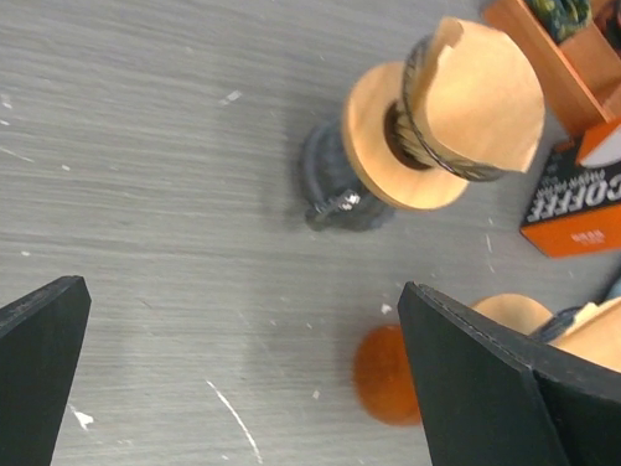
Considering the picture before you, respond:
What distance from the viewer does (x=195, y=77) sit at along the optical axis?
0.465 meters

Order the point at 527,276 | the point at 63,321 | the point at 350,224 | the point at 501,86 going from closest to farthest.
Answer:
the point at 63,321
the point at 501,86
the point at 350,224
the point at 527,276

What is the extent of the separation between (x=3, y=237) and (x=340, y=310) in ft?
0.936

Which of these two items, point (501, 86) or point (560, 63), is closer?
point (501, 86)

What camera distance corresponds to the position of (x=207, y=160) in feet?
1.495

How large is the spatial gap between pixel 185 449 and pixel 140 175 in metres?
0.218

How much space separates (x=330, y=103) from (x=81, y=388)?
1.117 ft

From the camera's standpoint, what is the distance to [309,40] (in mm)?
533

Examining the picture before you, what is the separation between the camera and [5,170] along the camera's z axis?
376 mm

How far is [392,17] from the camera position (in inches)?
23.28

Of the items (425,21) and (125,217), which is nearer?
(125,217)

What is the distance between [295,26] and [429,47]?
216mm

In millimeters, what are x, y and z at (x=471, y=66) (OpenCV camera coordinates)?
(102, -108, 358)

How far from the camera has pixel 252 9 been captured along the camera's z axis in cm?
50.8

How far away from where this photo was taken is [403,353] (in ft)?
1.548

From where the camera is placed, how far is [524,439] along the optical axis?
8.7 cm

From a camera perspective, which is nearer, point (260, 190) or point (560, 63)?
point (260, 190)

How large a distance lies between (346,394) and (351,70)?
1.037ft

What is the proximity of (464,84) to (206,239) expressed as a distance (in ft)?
0.745

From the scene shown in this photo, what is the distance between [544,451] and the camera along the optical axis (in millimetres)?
82

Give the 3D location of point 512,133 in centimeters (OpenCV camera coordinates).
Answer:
(13.1, -6.6, 36.7)

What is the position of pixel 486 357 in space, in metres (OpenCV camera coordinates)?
(0.031, 0.022, 0.100)

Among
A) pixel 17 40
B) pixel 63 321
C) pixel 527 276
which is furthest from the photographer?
pixel 527 276
